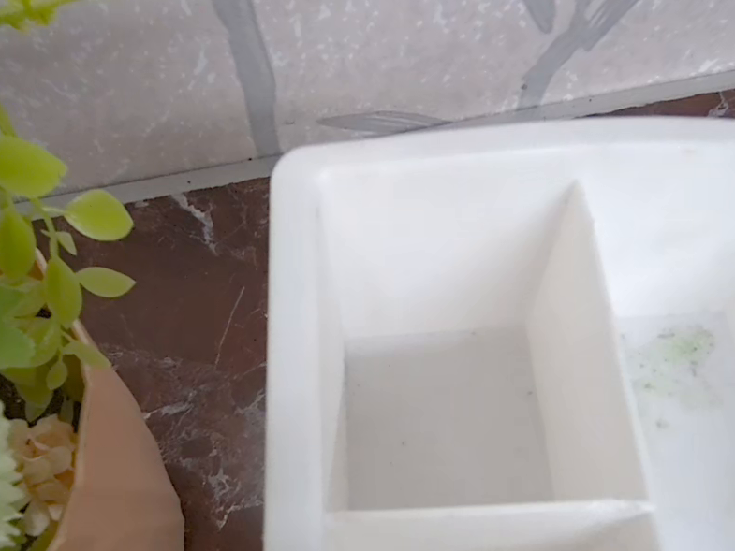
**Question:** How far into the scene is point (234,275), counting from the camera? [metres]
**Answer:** ~0.438 metres

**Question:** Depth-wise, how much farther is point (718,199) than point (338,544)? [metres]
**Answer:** ~0.038 metres

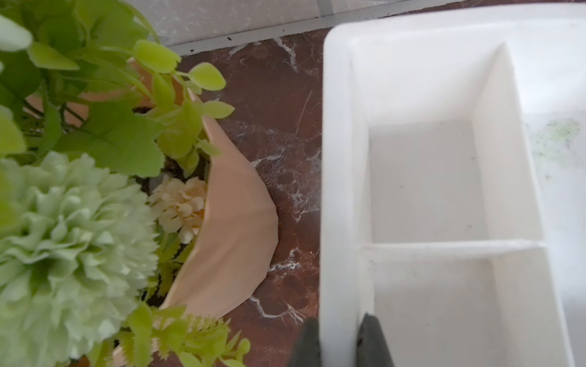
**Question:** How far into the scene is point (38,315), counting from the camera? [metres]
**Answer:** ~0.107 metres

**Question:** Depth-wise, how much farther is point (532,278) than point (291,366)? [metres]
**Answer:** ~0.027 metres

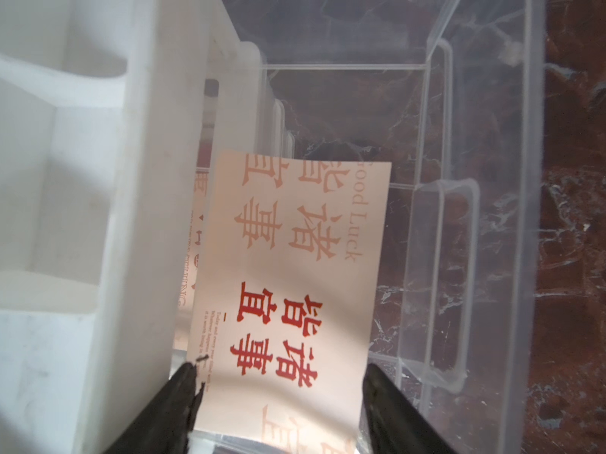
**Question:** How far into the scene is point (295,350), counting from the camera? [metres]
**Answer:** ~0.134 metres

